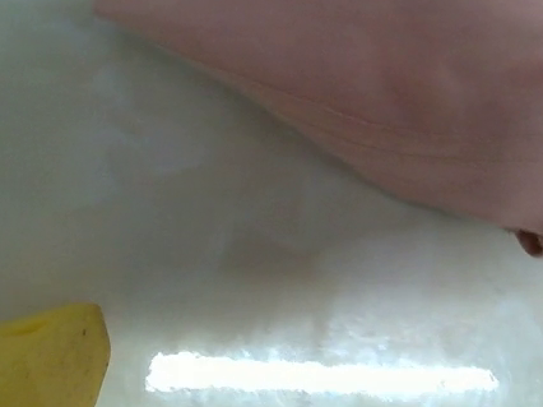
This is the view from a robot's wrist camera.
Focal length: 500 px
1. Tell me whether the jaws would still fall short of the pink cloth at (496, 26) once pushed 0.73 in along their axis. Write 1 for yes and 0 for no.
1
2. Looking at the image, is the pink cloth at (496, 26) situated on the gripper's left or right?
Right.
